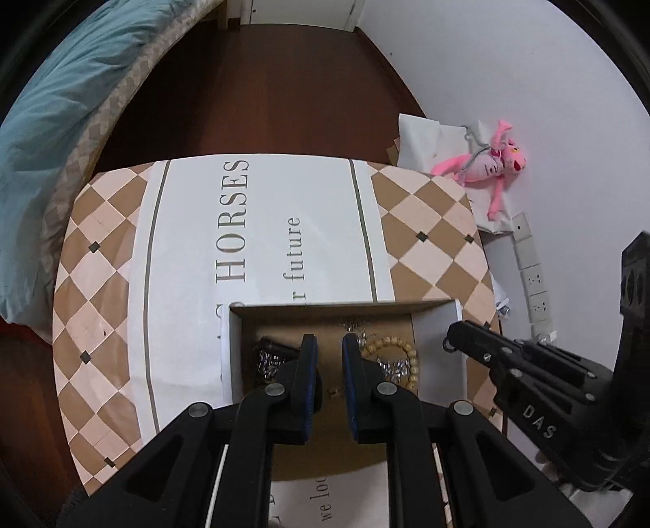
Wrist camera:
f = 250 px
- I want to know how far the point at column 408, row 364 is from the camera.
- 23.3 cm.
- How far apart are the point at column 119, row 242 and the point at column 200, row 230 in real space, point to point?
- 9.9 cm.
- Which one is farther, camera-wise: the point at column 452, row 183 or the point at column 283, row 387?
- The point at column 452, row 183.
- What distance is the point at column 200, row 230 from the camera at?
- 22.2 cm.
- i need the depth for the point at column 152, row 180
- 22.1 cm.
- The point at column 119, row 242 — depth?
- 19.5 cm.
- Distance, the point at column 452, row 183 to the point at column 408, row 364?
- 27.1 cm.
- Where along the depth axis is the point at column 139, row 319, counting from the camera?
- 18.5 cm.
